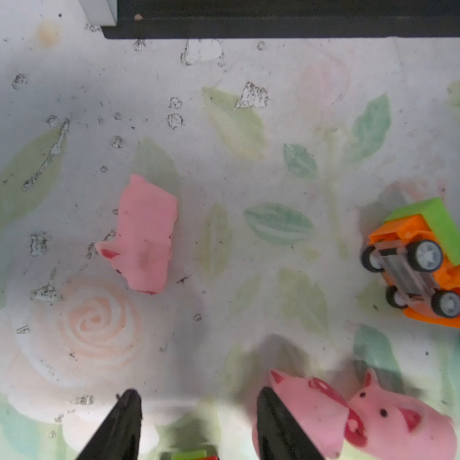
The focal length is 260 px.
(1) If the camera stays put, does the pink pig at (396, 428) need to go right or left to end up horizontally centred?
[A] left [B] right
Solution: [A]
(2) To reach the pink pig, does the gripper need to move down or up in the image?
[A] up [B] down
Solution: [B]
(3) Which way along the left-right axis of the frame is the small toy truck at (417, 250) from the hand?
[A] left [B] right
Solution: [B]
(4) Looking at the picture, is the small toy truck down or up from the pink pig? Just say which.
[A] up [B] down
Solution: [A]
